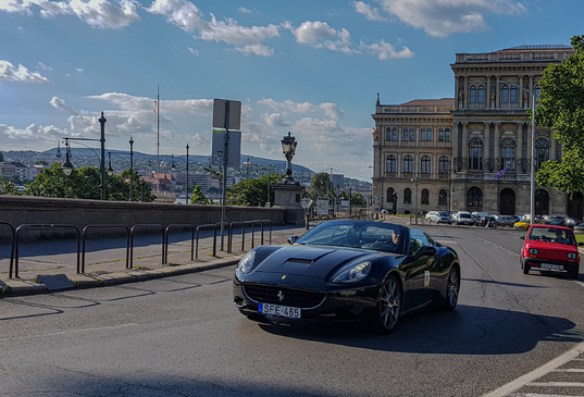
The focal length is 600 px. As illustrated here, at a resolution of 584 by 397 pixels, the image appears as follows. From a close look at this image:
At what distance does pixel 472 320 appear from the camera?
8684 millimetres

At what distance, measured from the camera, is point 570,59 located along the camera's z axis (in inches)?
1608

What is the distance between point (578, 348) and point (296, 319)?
11.1 feet

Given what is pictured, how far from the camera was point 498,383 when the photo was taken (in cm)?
536

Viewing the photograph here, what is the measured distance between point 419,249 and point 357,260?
161 centimetres

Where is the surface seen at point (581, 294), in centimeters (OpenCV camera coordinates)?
(609, 202, 1246)

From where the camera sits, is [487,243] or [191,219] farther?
[487,243]

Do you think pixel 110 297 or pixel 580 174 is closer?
pixel 110 297

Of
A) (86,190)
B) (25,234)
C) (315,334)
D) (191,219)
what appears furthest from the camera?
(86,190)

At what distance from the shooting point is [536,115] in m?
41.0

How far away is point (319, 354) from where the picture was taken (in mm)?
6146

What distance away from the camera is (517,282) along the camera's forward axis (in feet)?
46.6

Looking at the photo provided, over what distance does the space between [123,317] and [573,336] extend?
5911 mm

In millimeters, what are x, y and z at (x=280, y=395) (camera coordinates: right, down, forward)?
(-95, 1558, 4699)

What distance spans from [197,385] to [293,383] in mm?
803

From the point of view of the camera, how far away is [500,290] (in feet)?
40.4

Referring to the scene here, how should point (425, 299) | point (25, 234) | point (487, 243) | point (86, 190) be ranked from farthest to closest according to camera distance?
point (86, 190) > point (487, 243) > point (25, 234) > point (425, 299)

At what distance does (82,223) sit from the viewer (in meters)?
18.0

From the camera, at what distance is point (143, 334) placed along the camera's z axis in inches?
268

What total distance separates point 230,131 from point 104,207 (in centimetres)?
487

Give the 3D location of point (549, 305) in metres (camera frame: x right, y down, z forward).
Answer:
(4.62, 1.91, 10.62)

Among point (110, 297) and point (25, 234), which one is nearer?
point (110, 297)

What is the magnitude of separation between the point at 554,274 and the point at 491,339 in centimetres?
1055
